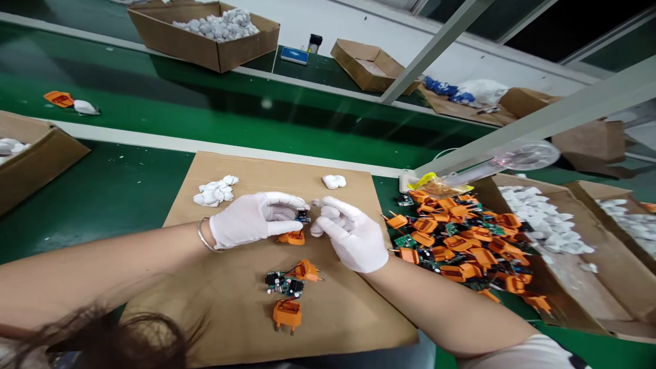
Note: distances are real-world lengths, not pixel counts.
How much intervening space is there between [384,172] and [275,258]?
0.36 meters

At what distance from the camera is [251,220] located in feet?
0.65

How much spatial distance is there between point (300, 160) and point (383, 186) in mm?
212

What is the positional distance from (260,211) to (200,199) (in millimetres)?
113

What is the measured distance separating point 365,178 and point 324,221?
21.9cm

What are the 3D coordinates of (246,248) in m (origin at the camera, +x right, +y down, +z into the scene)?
(-0.126, 0.131, 0.248)

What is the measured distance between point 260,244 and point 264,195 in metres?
0.12

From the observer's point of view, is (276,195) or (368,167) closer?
(276,195)

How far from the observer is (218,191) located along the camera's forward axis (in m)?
0.26

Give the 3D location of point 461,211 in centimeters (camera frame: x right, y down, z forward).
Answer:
(22.5, 6.3, 36.3)

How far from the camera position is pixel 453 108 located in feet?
3.10

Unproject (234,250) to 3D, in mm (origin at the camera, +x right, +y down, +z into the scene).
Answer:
(-141, 133, 238)

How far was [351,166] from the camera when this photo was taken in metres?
0.42

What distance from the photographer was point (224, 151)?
0.31 m

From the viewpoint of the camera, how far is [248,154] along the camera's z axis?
0.33 metres

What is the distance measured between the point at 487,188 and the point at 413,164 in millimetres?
183

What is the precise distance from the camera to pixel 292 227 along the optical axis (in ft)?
0.74

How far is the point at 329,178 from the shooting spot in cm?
36.1

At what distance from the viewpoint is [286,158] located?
354 millimetres
